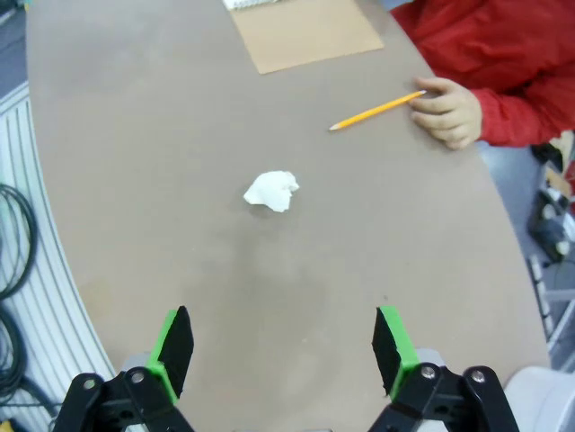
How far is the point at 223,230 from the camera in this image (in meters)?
0.38

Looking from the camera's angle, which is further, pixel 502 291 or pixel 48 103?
pixel 502 291

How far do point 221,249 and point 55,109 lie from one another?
0.33 metres

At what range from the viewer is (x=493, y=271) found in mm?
418

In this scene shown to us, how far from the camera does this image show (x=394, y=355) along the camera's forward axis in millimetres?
101

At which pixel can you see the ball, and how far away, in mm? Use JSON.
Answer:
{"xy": [271, 191], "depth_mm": 356}

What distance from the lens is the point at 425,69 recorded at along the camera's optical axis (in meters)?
0.45

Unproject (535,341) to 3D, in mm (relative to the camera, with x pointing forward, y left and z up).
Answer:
(415, -422, -202)

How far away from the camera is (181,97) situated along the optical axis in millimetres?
392

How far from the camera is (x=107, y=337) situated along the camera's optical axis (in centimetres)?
33.6

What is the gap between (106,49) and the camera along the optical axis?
1.273 feet

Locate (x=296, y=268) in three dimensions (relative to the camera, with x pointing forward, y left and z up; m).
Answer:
(0.380, -0.011, -0.053)

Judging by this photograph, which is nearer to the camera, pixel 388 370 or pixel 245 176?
pixel 388 370

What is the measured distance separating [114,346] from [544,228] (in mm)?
1965

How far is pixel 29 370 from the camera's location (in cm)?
42.6

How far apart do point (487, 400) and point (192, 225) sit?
347 millimetres

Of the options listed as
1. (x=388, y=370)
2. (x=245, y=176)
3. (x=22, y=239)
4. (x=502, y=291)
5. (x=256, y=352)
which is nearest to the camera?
(x=388, y=370)

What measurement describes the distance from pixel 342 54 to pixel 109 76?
0.34 metres
